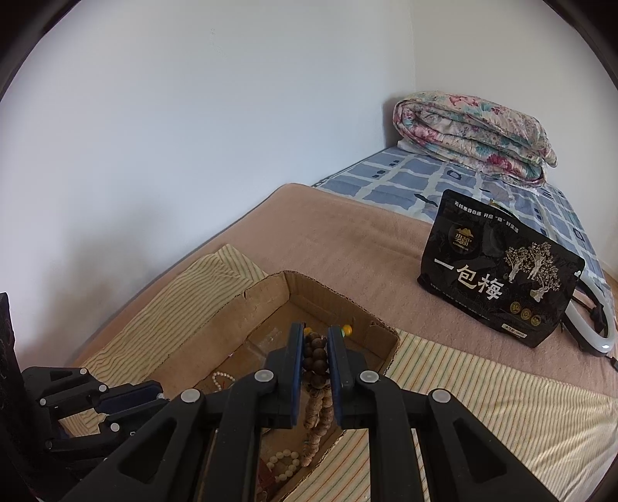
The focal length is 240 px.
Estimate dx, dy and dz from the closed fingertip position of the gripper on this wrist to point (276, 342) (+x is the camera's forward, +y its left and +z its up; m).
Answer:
(0.148, 0.043, -0.054)

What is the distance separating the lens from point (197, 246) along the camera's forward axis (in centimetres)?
46.1

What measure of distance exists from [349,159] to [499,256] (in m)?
0.67

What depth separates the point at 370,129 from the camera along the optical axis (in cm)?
81.2

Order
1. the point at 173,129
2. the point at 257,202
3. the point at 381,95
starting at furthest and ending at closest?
the point at 381,95, the point at 257,202, the point at 173,129

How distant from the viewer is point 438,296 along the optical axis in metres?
0.32

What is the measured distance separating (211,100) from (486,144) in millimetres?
970

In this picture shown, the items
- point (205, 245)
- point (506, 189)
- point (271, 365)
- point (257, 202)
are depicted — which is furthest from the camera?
point (506, 189)

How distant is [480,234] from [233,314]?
32.4 centimetres

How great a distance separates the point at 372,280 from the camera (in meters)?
0.35

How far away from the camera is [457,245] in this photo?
0.27 metres

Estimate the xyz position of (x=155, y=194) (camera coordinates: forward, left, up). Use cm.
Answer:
(34.2, 27.5, 13.0)

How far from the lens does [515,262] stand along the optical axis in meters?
0.22

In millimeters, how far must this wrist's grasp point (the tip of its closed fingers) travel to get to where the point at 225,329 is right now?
166

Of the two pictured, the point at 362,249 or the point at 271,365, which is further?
the point at 362,249

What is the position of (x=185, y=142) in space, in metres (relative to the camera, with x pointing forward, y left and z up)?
(0.340, 0.226, 0.226)

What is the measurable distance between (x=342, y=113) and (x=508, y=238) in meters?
0.64

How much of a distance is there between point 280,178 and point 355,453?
22.82 inches

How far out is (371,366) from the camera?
0.25 metres

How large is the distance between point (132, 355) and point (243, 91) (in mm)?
526

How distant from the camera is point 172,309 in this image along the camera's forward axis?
329mm

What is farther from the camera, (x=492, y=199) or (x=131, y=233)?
(x=492, y=199)

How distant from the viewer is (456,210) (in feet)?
0.86

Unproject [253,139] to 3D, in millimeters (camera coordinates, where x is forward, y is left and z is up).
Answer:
(455, 126, 280)

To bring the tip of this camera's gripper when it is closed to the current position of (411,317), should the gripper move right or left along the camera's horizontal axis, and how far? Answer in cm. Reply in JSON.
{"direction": "right", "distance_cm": 13.5}

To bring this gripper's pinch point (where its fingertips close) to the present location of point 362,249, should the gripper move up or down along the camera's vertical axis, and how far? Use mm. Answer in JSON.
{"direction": "up", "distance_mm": 69}
